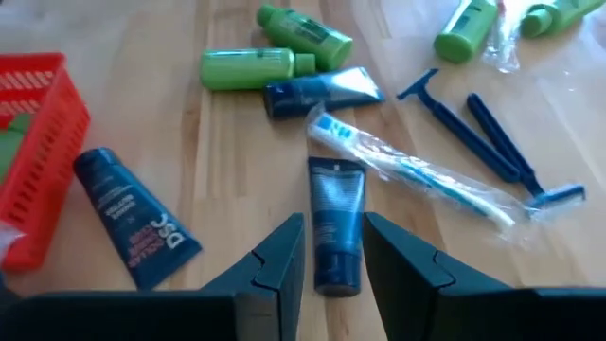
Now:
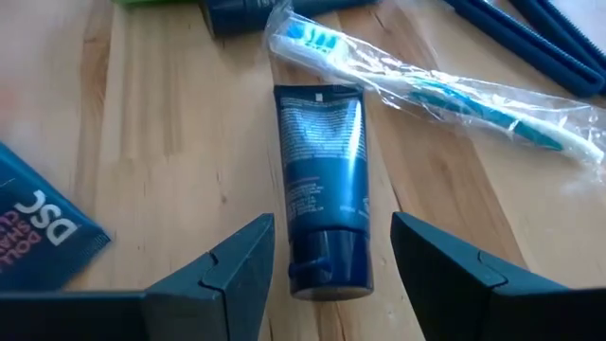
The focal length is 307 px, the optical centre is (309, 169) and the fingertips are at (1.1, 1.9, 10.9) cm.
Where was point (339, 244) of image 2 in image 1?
[343, 262]
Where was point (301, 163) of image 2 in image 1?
[324, 212]
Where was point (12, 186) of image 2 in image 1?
[148, 209]
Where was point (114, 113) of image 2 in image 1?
[203, 164]
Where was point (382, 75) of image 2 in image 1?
[378, 157]
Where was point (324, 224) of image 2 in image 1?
[336, 250]
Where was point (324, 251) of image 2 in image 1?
[334, 265]
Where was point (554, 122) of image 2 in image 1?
[483, 199]
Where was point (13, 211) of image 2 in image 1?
[149, 225]
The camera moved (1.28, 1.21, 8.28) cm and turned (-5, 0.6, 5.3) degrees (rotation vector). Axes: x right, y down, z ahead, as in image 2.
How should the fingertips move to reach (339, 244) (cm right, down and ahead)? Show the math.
In image 1: (343, 262)
Lens distortion: small
Corrected for the turn = (343, 262) rotated by (5, -0.6, -5.3) degrees = (346, 230)
Disparity in y = 230 - 244 = -14 px
Pixels from centre = 230 - 169 = 61 px
Depth = (focal length * move down - pixels from centre * move ahead) / disparity = (307 * 1.21 - 61 * 8.28) / (-14) = (371.47 - 505.08) / (-14) = -133.61 / (-14) = 9.5 cm
Right of the camera = (x - centre x) * depth / focal length = (339 - 309) * 9.5 / 307 = 0.9 cm
Down from the camera = (y - centre y) * depth / focal length = (244 - 169) * 9.5 / 307 = 2.3 cm
Offset = (right, down, depth) - fingertips = (0.9, 2.3, 9.5) - (1.1, 1.9, 10.9) = (-0.2, 0.4, -1.4) cm
If I closed now, would that point be between the fingertips? yes
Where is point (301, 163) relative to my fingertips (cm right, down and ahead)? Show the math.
In image 1: (324, 212)
Lens distortion: small
Corrected for the turn = (324, 212) rotated by (5, -0.6, -5.3) degrees = (323, 184)
Disparity in x = 323 - 301 = 22 px
Pixels from centre = 323 - 309 = 14 px
Depth = (focal length * move right - pixels from centre * move ahead) / disparity = (307 * 1.28 - 14 * 8.28) / 22 = (392.96 - 115.92) / 22 = 277.04 / 22 = 12.6 cm
Right of the camera = (x - centre x) * depth / focal length = (301 - 309) * 12.6 / 307 = -0.3 cm
Down from the camera = (y - centre y) * depth / focal length = (163 - 169) * 12.6 / 307 = -0.2 cm
Offset = (right, down, depth) - fingertips = (-0.3, -0.2, 12.6) - (1.1, 1.9, 10.9) = (-1.4, -2.1, 1.7) cm
If I closed now, would that point be between the fingertips? no
